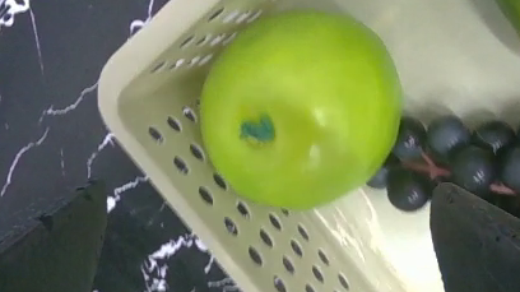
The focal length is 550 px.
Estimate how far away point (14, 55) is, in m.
0.291
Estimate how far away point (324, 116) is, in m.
0.191
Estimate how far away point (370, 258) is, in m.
0.272
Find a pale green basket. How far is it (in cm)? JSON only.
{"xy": [334, 265], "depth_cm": 25.6}
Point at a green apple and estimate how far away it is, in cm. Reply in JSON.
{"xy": [301, 89], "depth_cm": 18.9}
